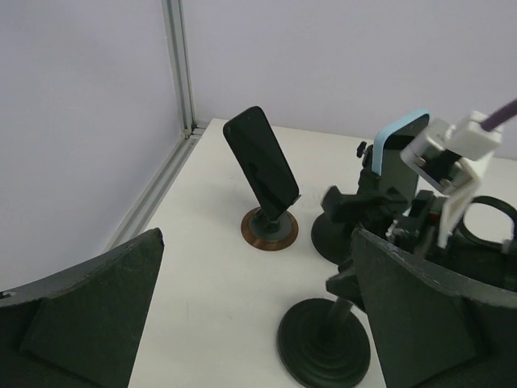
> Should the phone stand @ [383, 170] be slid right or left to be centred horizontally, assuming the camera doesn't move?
left
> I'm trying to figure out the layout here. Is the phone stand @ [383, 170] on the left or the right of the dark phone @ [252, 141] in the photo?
right
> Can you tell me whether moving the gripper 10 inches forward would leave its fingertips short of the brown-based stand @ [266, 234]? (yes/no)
no
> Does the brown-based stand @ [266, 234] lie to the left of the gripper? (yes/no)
no
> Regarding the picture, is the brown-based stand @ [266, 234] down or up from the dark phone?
down
